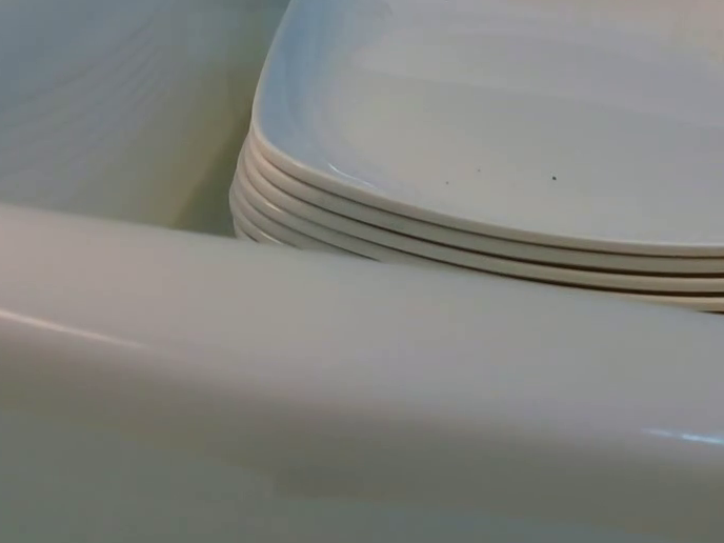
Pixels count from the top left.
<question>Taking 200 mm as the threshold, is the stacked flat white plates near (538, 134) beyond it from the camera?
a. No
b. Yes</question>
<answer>b</answer>
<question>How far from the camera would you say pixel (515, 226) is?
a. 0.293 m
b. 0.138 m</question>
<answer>a</answer>
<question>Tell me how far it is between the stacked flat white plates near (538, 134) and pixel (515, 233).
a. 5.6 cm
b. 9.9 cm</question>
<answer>b</answer>
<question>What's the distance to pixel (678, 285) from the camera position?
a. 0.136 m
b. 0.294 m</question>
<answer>b</answer>
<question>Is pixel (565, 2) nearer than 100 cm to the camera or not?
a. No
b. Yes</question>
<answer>b</answer>
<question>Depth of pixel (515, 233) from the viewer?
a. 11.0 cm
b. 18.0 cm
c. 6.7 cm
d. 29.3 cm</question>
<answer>d</answer>
